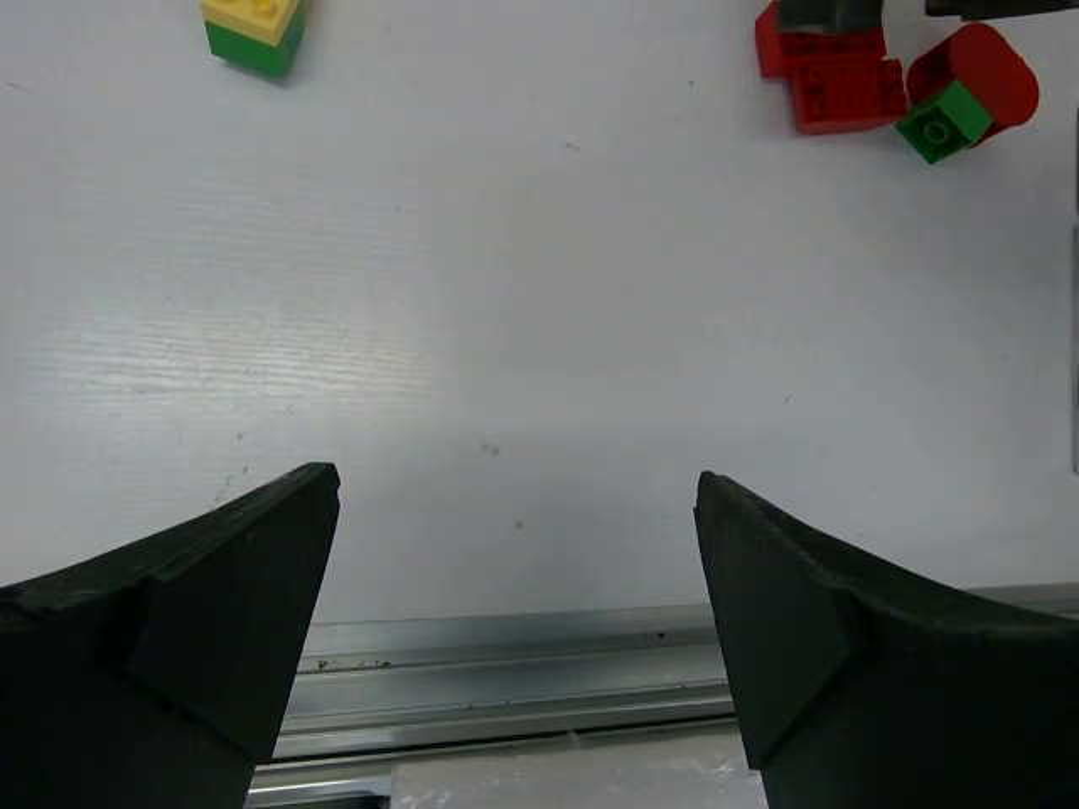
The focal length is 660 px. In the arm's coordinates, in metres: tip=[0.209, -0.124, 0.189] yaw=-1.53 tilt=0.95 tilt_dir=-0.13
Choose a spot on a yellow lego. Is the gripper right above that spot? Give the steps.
Yellow lego: at (248, 24)
Going straight down, the gripper lands at: (446, 462)
Gap right in the image ≈ -0.089 m
Gap up in the image ≈ 0.186 m
Image right, in the arm's axes = (cos(yaw), sin(yaw)) = (cos(-1.53), sin(-1.53)) = (0.041, -0.999)
Image up, in the arm's axes = (-sin(yaw), cos(yaw)) = (0.999, 0.041)
Move = gap right * image right + gap up * image up = -0.089 * (0.041, -0.999) + 0.186 * (0.999, 0.041) = (0.182, 0.097) m
New position = tip + move = (0.209, -0.124) + (0.182, 0.097) = (0.391, -0.027) m
Distance to move = sqrt(0.182^2 + 0.097^2) = 0.206 m
Lined up (within 0.02 m)? 0.206 >= 0.02, so no
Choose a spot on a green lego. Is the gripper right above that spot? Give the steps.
Green lego: at (946, 125)
Going straight down, the gripper lands at: (446, 462)
Gap right in the image ≈ 0.266 m
Gap up in the image ≈ 0.183 m
Image right, in the arm's axes = (cos(yaw), sin(yaw)) = (cos(-1.53), sin(-1.53)) = (0.041, -0.999)
Image up, in the arm's axes = (-sin(yaw), cos(yaw)) = (0.999, 0.041)
Move = gap right * image right + gap up * image up = 0.266 * (0.041, -0.999) + 0.183 * (0.999, 0.041) = (0.194, -0.258) m
New position = tip + move = (0.209, -0.124) + (0.194, -0.258) = (0.403, -0.382) m
Distance to move = sqrt(0.194^2 + (-0.258)^2) = 0.323 m
Lined up (within 0.02 m)? 0.323 >= 0.02, so no
